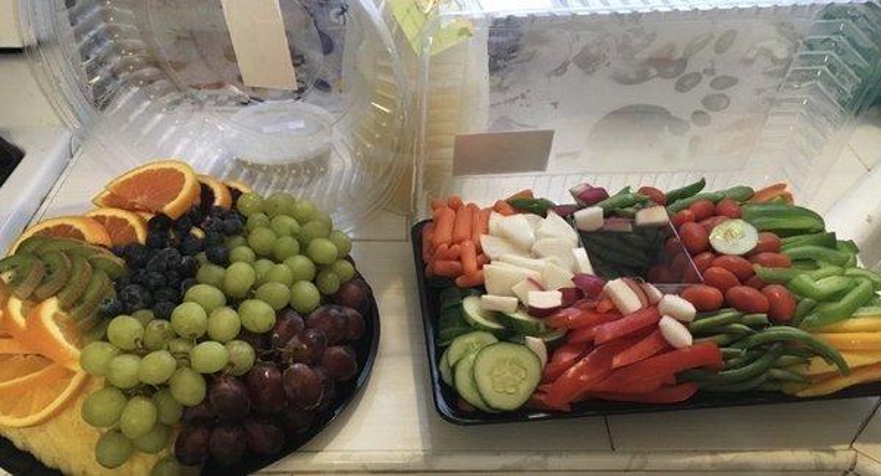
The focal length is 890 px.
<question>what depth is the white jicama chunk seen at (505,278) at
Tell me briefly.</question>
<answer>Depth: 0.727 metres.</answer>
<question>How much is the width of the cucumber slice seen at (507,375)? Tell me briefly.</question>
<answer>roughly 0.050 metres</answer>
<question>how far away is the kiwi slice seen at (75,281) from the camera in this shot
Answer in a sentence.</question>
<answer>Its depth is about 0.667 metres.</answer>
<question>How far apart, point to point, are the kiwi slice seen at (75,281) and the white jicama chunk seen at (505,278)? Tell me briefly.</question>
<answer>approx 0.331 metres</answer>
